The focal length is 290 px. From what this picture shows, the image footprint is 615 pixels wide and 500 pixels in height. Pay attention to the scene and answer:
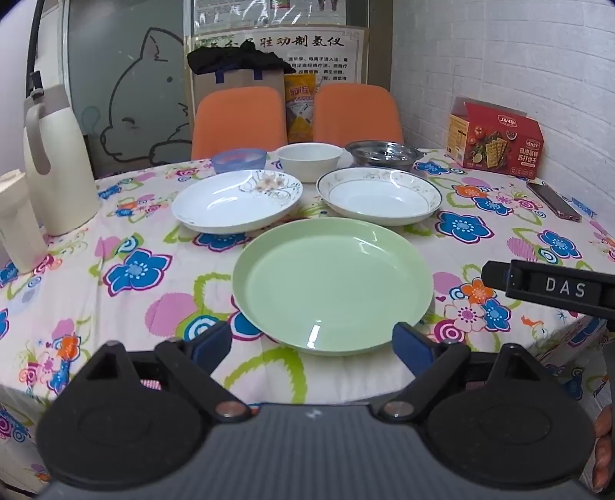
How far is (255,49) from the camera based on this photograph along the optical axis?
1.130 metres

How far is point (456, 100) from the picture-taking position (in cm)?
58.5

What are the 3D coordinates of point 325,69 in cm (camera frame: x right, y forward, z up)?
(4.2, 130.6, 100.5)

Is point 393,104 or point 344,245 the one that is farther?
point 393,104

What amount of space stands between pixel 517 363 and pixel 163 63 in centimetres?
178.1

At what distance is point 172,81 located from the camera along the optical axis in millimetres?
1218

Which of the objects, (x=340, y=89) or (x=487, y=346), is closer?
(x=487, y=346)

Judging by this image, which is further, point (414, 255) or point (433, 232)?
point (433, 232)

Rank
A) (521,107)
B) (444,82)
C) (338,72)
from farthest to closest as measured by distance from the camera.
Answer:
(338,72), (444,82), (521,107)

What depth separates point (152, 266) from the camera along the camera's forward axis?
0.293 m

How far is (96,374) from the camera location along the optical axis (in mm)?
65

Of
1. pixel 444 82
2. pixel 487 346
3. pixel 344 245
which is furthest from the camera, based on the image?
pixel 444 82

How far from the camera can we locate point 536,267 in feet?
0.351

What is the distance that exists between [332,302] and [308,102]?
52.47 inches

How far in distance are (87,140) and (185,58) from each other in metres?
0.802

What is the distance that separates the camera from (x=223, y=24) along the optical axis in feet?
3.490

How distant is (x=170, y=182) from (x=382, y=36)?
4.670 feet

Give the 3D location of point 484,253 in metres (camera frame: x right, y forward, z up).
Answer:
(0.209, 0.315, 0.003)

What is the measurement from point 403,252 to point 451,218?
0.148 meters

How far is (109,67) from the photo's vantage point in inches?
41.22

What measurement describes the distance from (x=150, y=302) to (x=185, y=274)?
0.052 meters

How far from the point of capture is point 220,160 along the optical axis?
498 millimetres

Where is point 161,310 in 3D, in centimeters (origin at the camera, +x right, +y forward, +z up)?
(-14.8, 24.0, -5.2)
